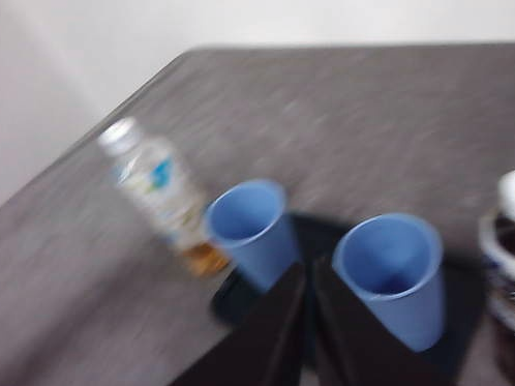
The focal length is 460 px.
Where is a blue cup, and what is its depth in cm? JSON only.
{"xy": [387, 259], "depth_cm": 40.7}
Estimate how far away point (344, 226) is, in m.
0.523
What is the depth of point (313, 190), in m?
0.582
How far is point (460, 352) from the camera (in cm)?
38.3
